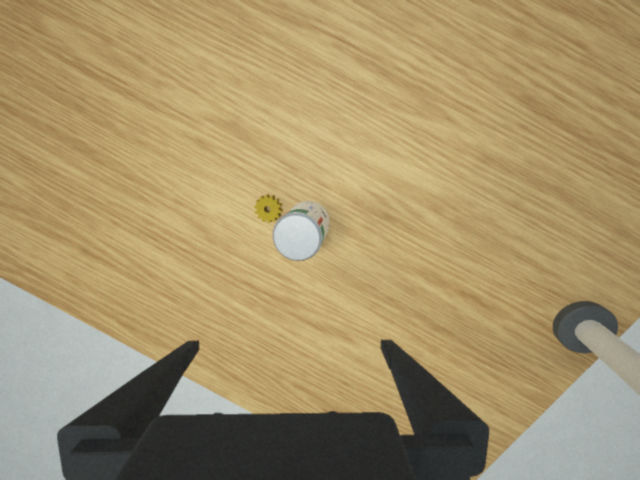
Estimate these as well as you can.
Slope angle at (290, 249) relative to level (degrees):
0°
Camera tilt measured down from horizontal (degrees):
72°
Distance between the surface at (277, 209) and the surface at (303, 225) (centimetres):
11.3cm
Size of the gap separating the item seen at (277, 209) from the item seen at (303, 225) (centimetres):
1.3cm
